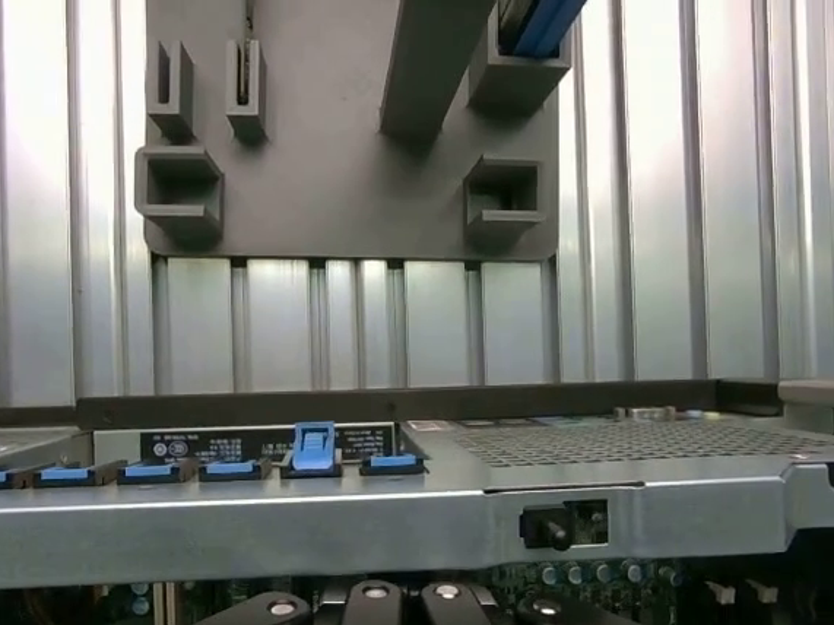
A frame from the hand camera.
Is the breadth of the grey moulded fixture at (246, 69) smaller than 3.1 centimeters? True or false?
True
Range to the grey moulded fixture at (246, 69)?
Roughly 26.9 centimeters
